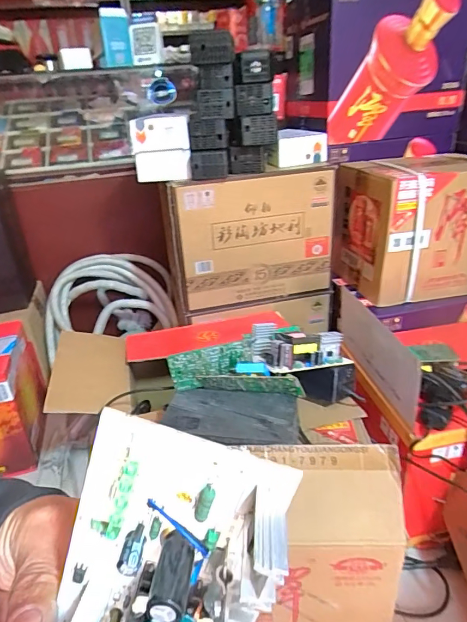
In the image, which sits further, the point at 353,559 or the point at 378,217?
the point at 378,217

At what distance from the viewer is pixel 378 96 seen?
945 millimetres

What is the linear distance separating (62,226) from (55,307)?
0.900 ft

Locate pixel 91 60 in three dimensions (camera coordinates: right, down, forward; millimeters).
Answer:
(-409, -719, 1135)

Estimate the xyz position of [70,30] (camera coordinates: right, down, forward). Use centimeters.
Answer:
(-83.5, -143.7, 201.4)

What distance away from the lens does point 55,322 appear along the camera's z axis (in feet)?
3.902

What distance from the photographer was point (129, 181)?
122.0cm

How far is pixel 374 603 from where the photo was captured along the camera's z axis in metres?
0.581

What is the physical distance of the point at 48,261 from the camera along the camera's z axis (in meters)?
1.290

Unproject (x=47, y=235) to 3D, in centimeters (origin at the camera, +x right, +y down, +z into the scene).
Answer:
(-58.3, -23.9, 126.5)

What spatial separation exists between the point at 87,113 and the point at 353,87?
0.923m

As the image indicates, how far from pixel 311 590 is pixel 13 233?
3.419 ft

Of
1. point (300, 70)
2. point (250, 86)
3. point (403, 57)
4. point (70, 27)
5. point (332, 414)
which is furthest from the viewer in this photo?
point (70, 27)

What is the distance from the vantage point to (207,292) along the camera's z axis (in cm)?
99.7

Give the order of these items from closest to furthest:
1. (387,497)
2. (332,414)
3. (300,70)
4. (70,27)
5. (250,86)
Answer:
(387,497)
(332,414)
(250,86)
(300,70)
(70,27)

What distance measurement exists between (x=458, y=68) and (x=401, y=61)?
0.139 metres

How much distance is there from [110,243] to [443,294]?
96.4 cm

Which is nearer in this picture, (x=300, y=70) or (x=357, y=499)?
(x=357, y=499)

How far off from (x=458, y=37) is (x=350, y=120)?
0.296 m

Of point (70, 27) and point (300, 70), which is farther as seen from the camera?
point (70, 27)

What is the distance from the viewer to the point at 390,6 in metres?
0.887

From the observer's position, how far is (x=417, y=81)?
0.951 metres

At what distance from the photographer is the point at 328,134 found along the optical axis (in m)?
0.963
